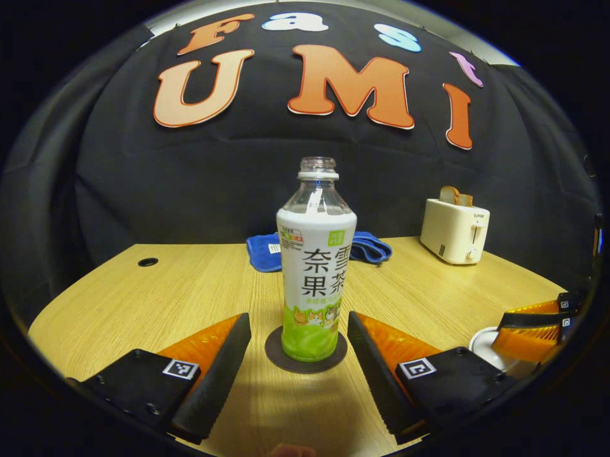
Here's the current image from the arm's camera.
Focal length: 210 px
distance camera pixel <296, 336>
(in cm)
roughly 15.2 cm
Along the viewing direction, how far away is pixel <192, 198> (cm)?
roughly 45.0 cm
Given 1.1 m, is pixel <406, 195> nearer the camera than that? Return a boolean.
true
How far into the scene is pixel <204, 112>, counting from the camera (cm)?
roughly 37.4 cm
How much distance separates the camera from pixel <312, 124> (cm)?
roughly 42.2 cm
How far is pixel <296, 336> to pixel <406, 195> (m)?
roughly 0.539 m
